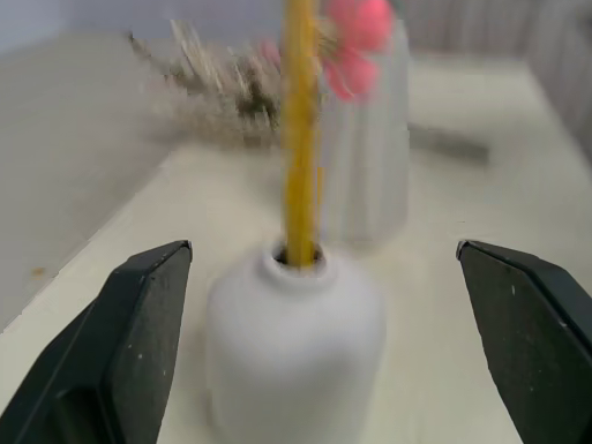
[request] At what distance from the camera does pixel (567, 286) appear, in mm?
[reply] 73 mm
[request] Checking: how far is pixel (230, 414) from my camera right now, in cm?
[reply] 18.2 cm
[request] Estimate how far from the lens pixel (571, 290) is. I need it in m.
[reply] 0.073 m
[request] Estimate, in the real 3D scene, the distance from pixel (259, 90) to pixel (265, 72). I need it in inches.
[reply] 0.7 in
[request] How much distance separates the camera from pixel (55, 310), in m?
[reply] 0.260 m
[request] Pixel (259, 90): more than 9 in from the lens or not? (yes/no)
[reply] Yes
